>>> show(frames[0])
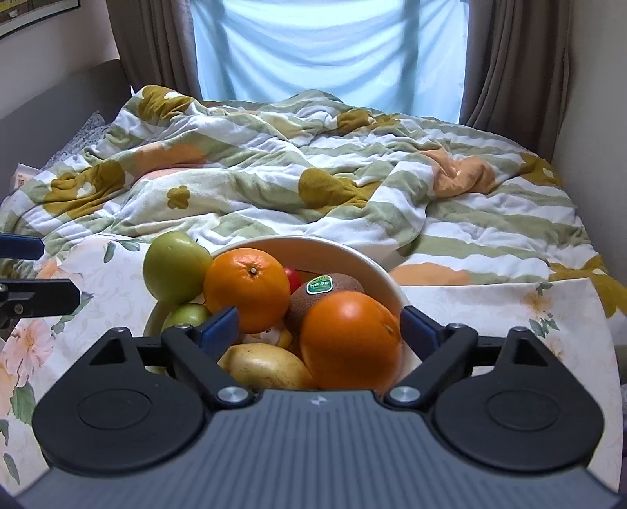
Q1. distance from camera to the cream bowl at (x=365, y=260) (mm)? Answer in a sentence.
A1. From the viewpoint of this photo, the cream bowl at (x=365, y=260) is 222 mm away.

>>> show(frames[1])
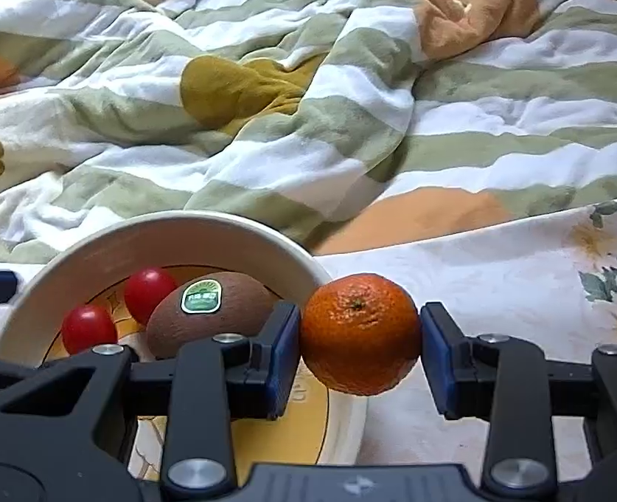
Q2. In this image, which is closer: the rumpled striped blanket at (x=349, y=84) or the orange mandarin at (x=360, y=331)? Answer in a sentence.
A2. Comparing the rumpled striped blanket at (x=349, y=84) and the orange mandarin at (x=360, y=331), the smaller distance from the camera belongs to the orange mandarin.

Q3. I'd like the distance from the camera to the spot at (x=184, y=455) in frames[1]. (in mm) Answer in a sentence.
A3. From the lens, the spot at (x=184, y=455) in frames[1] is about 66 mm away.

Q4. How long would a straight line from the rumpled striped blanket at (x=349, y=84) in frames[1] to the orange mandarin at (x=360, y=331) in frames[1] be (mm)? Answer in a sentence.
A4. The Euclidean distance from the rumpled striped blanket at (x=349, y=84) in frames[1] to the orange mandarin at (x=360, y=331) in frames[1] measures 482 mm.

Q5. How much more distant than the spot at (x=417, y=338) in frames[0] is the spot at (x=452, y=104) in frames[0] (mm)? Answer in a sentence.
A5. The spot at (x=452, y=104) in frames[0] sits deeper in the scene than the spot at (x=417, y=338) in frames[0], by 1025 mm.

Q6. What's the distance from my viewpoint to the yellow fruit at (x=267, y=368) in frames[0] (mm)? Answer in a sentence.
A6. The distance between the camera and the yellow fruit at (x=267, y=368) in frames[0] comes out to 133 mm.

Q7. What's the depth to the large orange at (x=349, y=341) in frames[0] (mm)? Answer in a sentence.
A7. The large orange at (x=349, y=341) in frames[0] has a depth from the camera of 124 mm.

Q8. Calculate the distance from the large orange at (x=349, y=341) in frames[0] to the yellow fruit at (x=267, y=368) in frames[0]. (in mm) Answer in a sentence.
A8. distance from the large orange at (x=349, y=341) in frames[0] to the yellow fruit at (x=267, y=368) in frames[0] is roughly 44 mm

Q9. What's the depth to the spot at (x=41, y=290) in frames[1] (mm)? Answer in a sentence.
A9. Looking through the camera, the spot at (x=41, y=290) in frames[1] is about 273 mm away.

